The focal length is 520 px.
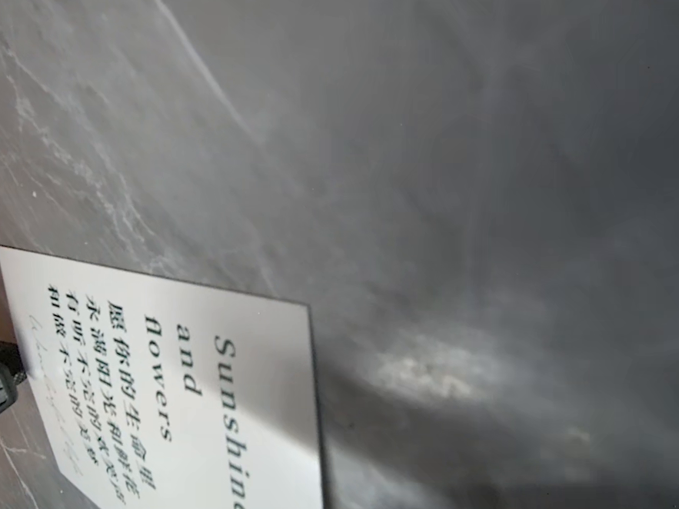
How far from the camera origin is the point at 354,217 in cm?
7.8

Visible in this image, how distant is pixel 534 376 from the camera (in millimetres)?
71

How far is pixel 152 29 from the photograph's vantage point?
91 mm

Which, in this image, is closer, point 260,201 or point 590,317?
point 590,317

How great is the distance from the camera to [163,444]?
13.2cm

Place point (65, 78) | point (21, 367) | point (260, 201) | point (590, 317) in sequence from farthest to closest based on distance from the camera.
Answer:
point (21, 367)
point (65, 78)
point (260, 201)
point (590, 317)

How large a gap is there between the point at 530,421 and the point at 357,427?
2.7 cm

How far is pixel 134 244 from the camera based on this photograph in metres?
0.115

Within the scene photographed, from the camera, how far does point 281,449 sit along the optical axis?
103 mm

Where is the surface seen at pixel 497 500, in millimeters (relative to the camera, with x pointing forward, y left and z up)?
(79, -21, -32)

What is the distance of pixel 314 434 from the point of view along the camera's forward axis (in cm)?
9.6

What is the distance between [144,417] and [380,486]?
74 millimetres

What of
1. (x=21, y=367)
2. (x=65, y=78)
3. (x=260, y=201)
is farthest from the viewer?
(x=21, y=367)

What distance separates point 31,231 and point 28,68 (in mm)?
51

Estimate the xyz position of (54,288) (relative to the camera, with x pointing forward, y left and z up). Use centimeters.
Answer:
(14.8, 9.0, -1.0)

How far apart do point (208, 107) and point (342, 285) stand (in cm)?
3.7

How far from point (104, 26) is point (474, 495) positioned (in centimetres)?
10.2

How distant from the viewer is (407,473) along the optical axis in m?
0.086

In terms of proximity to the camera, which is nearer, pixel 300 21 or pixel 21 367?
pixel 300 21

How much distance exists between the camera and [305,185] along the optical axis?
0.082 m

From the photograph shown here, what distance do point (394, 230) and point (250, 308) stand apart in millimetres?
34

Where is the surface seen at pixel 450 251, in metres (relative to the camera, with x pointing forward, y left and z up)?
(0.072, -0.013, 0.000)

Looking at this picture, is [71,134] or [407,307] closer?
[407,307]
